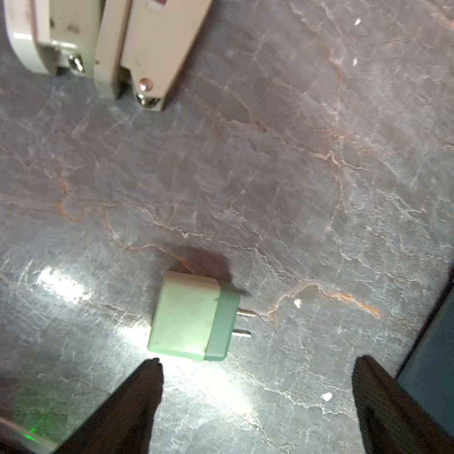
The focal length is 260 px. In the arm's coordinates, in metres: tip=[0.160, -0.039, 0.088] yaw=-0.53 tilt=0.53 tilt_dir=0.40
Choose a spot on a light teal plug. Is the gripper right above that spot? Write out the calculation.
Light teal plug: at (193, 322)
Spot straight below the gripper: (225, 312)
Gap right in the image ≈ -0.019 m
Gap up in the image ≈ -0.003 m
Image right, in the arm's axes = (cos(yaw), sin(yaw)) = (cos(-0.53), sin(-0.53)) = (0.863, -0.506)
Image up, in the arm's axes = (-sin(yaw), cos(yaw)) = (0.506, 0.863)
Move = gap right × image right + gap up × image up = -0.019 × (0.863, -0.506) + (-0.003) × (0.506, 0.863) = (-0.018, 0.007) m
New position = tip + move = (0.160, -0.039) + (-0.018, 0.007) = (0.142, -0.032) m
Distance to move = √((-0.018)² + 0.007²) = 0.019 m
Lined up (within 0.02 m)? 0.019 < 0.02, so yes
